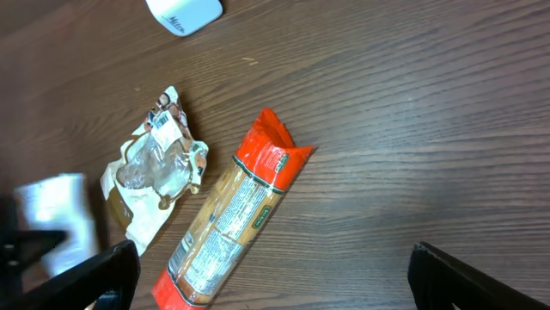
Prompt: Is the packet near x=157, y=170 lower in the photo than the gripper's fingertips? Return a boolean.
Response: False

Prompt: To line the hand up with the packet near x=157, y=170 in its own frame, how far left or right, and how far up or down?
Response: Left 16.7 centimetres, down 11.7 centimetres

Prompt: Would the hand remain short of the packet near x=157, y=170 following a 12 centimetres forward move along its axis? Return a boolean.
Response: True

